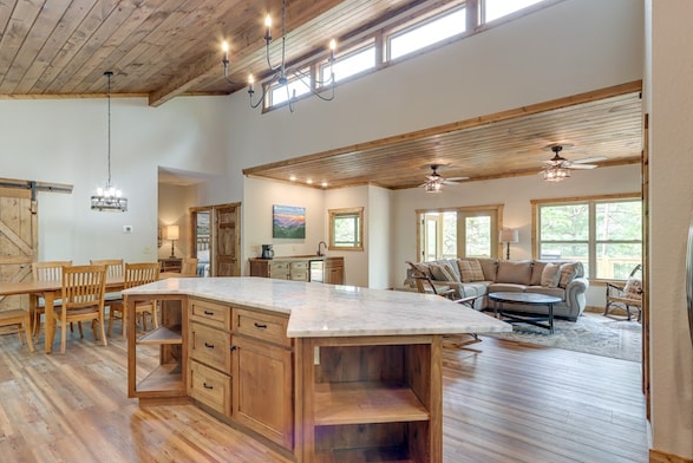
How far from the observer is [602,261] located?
6.50 m

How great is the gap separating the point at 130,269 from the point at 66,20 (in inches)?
106

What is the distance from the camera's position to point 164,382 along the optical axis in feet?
8.70

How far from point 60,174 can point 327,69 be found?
4453mm

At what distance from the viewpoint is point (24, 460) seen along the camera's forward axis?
1.94 metres

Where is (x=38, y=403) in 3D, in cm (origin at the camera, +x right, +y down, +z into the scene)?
(-234, 130, 261)

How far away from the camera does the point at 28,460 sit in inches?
76.5

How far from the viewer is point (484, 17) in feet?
13.5

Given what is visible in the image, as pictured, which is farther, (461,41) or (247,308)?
(461,41)

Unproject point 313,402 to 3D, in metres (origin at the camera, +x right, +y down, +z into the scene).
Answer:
(-0.14, 0.72, 1.47)

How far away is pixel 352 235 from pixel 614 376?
577 cm

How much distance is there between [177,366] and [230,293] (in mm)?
1118

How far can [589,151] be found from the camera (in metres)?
5.54

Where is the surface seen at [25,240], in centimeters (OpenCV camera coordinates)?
(-445, 12, 475)

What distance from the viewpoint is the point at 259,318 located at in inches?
80.7

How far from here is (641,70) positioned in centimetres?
316

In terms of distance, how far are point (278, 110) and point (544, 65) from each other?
4250 millimetres

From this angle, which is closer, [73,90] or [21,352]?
[21,352]

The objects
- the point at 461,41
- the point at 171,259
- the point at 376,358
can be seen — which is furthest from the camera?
the point at 171,259

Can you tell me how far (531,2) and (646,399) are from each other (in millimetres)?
3853

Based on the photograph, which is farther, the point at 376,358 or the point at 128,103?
the point at 128,103

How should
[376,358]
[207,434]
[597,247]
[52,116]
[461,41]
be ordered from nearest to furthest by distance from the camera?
[376,358]
[207,434]
[461,41]
[52,116]
[597,247]

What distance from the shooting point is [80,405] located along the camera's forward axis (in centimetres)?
257
